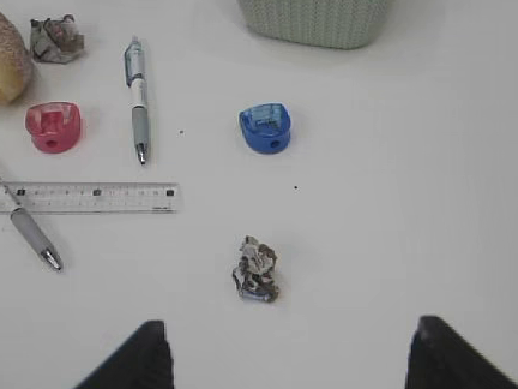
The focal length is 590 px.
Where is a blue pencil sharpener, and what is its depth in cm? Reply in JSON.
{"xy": [265, 125], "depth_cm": 44.2}
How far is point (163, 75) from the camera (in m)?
0.502
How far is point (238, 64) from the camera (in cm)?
51.3
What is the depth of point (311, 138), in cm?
46.2
